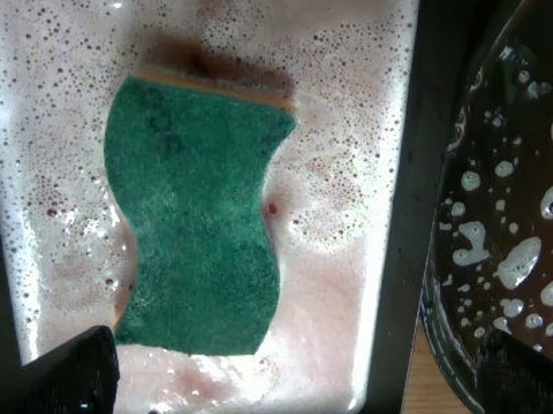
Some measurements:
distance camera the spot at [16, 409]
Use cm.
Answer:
I'd estimate 6.5 centimetres.
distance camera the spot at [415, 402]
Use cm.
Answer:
I'd estimate 26.8 centimetres.
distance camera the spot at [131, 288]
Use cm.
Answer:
I'd estimate 20.2 centimetres.
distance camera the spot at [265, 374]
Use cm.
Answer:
I'd estimate 23.5 centimetres.
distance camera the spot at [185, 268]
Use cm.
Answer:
I'd estimate 18.8 centimetres.
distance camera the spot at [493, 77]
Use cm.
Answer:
I'd estimate 20.0 centimetres.
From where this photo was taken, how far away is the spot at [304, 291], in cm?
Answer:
About 22.1 centimetres.
